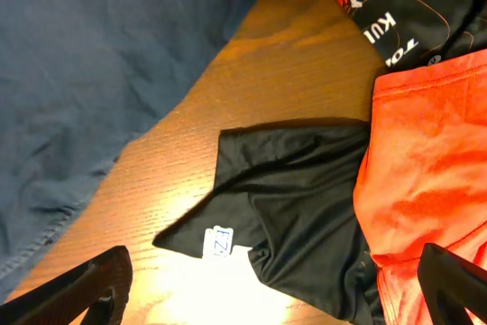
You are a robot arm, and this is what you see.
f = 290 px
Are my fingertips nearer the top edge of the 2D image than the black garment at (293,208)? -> No.
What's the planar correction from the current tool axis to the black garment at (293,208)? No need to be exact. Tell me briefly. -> You'd move 0.02 meters to the right and 0.09 meters down.
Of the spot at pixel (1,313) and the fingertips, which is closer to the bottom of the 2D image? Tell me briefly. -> The spot at pixel (1,313) is nearer the bottom of the 2D image than the fingertips.
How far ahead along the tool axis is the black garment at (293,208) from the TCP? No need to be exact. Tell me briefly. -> 0.16 meters forward.
